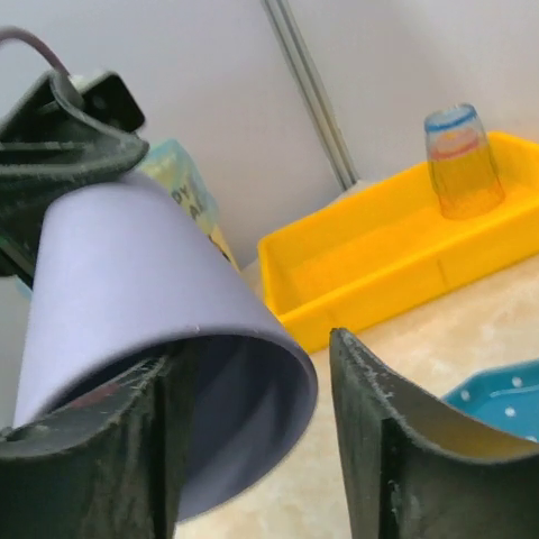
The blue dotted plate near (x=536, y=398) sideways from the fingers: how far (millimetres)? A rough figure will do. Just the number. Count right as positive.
194
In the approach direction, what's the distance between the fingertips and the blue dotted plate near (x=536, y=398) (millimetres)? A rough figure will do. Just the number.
77
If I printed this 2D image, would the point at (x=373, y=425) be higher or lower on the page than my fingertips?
lower
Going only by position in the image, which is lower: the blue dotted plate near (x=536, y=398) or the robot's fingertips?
the blue dotted plate near (x=536, y=398)
